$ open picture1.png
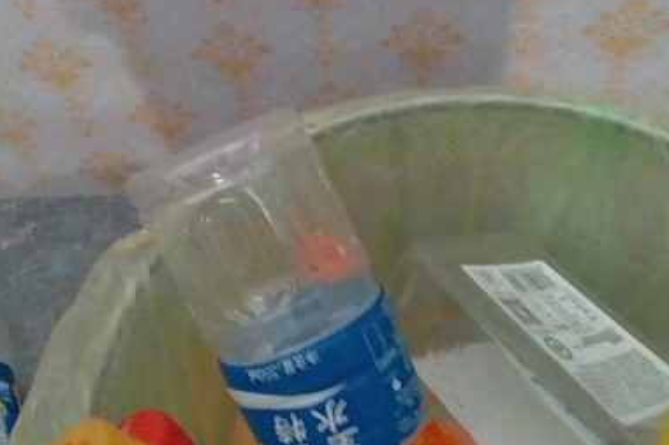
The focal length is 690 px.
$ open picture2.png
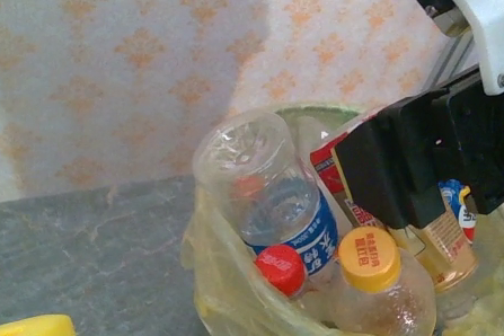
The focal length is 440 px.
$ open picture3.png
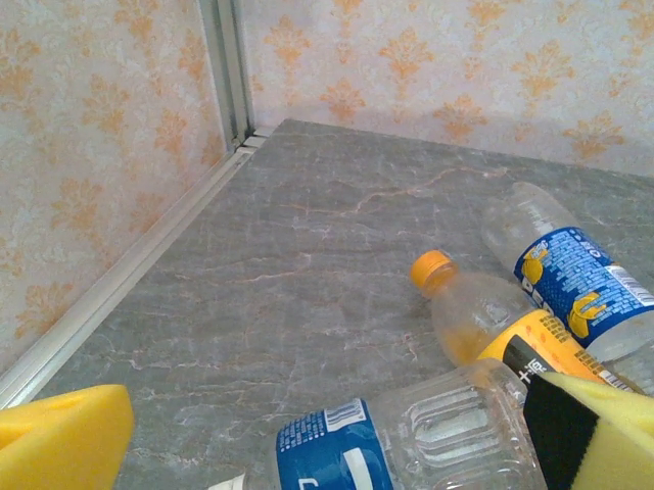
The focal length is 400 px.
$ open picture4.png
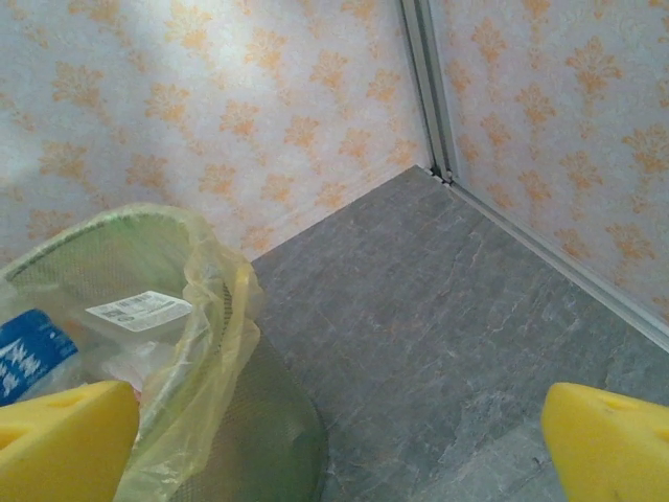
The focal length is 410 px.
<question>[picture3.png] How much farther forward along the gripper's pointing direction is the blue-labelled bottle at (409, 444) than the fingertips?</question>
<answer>Approx. 5.0 cm</answer>
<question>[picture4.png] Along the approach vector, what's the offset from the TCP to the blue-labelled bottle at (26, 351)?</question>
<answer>Approx. 16.2 cm</answer>
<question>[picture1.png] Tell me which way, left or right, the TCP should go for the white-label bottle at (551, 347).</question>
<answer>Right</answer>
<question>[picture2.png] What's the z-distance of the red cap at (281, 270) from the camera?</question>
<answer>Approx. 26.7 cm</answer>
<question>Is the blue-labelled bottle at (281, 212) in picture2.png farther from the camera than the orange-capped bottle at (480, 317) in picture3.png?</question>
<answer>Yes</answer>
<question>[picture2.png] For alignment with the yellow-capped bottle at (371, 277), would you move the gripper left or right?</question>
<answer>Right</answer>
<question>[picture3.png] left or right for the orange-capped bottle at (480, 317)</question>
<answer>Right</answer>
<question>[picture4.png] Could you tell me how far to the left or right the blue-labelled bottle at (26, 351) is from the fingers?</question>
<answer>Left: 22.7 cm</answer>
